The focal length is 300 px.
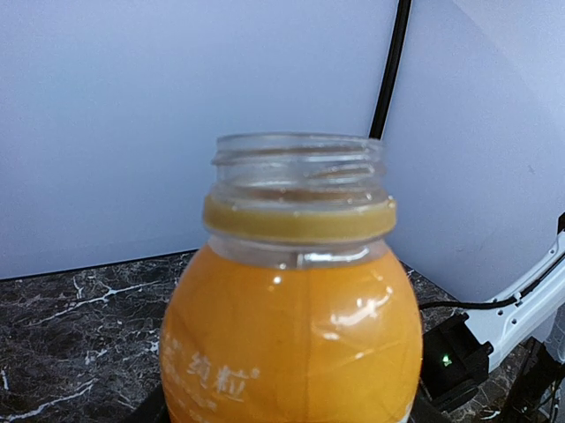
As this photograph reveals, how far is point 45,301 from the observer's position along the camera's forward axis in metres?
0.440

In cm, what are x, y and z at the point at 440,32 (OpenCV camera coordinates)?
(48.8, -53.5, 69.4)

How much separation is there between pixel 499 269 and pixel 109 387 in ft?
2.903

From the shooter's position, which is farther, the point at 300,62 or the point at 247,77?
the point at 300,62

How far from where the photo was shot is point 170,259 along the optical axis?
25.79 inches

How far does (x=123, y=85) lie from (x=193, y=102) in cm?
15.4

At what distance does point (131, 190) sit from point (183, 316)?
0.599 metres

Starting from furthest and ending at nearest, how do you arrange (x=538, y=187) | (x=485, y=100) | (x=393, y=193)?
(x=393, y=193), (x=485, y=100), (x=538, y=187)

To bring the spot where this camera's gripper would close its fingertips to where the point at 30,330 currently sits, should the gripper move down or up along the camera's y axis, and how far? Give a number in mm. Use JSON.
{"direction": "down", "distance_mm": 147}

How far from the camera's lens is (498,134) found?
623 millimetres

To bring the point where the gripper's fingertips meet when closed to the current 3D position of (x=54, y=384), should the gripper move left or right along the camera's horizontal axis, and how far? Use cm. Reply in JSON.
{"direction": "left", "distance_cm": 32.5}

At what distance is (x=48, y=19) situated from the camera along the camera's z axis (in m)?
0.342

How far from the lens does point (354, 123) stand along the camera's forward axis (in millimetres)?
886

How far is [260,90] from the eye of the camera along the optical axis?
65.9cm

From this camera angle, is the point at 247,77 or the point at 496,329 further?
the point at 247,77

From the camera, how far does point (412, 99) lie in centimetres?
82.5

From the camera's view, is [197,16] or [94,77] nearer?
[94,77]

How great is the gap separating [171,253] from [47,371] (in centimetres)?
42.2

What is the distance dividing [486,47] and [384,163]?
50.0 centimetres

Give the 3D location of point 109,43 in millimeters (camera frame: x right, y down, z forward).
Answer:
(-298, -305, 431)

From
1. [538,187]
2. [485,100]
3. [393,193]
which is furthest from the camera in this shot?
[393,193]

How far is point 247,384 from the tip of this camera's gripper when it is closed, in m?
0.048

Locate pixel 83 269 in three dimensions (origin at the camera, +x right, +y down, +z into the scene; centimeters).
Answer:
(-41.4, 12.2, 55.7)

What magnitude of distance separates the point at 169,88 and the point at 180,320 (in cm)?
58.1

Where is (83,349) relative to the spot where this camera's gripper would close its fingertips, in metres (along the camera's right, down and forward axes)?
(-0.309, 0.165, 0.291)

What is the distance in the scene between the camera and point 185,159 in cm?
62.9

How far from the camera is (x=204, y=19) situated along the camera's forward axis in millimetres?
509
